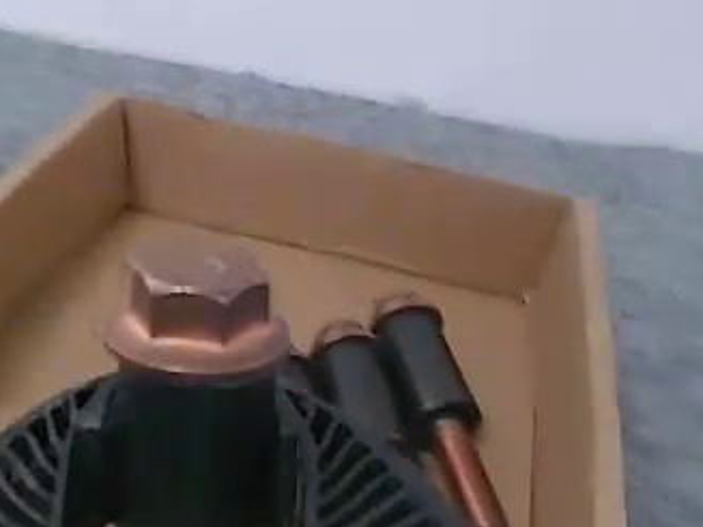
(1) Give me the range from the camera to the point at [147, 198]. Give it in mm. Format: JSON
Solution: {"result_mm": 309}
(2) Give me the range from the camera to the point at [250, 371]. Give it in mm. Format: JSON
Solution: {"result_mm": 105}
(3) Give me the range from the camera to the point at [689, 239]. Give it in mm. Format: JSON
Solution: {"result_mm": 373}
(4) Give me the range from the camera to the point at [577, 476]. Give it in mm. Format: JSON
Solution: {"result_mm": 216}
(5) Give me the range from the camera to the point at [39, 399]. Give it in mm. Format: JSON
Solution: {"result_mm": 238}
